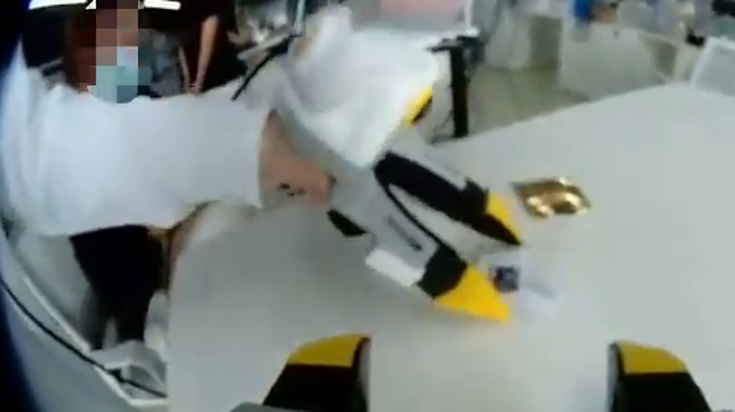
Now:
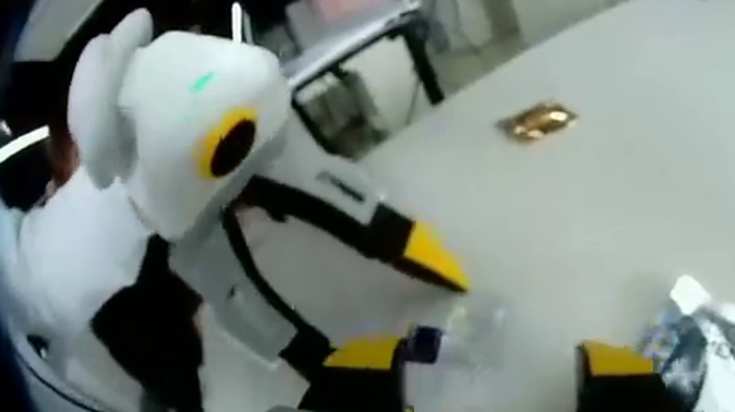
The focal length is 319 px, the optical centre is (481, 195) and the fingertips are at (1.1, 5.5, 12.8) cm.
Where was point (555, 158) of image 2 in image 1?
[559, 241]
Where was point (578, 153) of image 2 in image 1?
[580, 245]
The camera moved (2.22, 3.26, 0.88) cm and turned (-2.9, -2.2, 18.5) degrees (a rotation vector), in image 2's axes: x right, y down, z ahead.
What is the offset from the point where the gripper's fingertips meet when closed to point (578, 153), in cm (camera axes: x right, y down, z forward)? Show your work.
Match in image 1: (580, 245)
Lens distortion: too large to triangulate
Depth by eye ≈ 24.5 cm
Right of the camera ≈ 7.7 cm
Down from the camera ≈ -3.3 cm
Offset = (right, down, depth) - fingertips = (7.7, -3.3, 24.5) - (1.1, 5.5, 12.8) = (6.6, -8.8, 11.7) cm
Between the fingers? no
